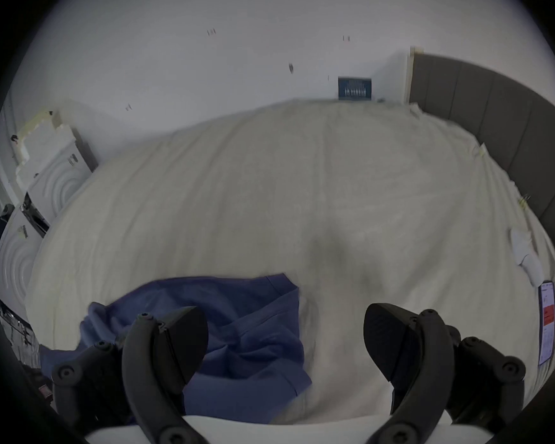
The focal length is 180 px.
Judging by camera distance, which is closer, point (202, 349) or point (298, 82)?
point (202, 349)

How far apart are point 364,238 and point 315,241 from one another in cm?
6.2

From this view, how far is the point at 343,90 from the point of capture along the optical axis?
70.1 centimetres

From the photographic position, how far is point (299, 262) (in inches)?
7.88

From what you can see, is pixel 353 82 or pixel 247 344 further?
pixel 353 82

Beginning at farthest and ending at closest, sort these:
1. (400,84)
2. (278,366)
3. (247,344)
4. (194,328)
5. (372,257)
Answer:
(400,84)
(372,257)
(247,344)
(278,366)
(194,328)

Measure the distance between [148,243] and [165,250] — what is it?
49 mm

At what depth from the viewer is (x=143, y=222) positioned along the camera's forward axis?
29.9 cm

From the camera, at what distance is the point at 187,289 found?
0.190m

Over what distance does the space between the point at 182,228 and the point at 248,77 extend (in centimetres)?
81.4

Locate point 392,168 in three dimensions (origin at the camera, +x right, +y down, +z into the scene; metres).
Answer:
(0.205, -0.097, 0.273)

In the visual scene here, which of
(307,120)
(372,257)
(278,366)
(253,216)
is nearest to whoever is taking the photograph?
(278,366)

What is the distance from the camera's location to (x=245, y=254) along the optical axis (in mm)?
220

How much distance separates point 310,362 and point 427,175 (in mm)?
346

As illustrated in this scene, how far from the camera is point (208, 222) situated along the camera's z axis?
0.267m

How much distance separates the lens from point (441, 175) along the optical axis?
0.239 m

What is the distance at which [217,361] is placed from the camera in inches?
5.23

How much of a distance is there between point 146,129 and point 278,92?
0.834 meters

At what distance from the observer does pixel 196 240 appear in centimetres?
24.7

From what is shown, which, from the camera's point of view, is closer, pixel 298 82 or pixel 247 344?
pixel 247 344

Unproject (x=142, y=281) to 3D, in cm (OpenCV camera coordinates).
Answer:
(-20.4, 8.8, 21.4)

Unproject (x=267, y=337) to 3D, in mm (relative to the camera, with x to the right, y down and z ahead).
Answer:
(-11, 106, 145)

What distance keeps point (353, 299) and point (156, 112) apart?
122.6 centimetres
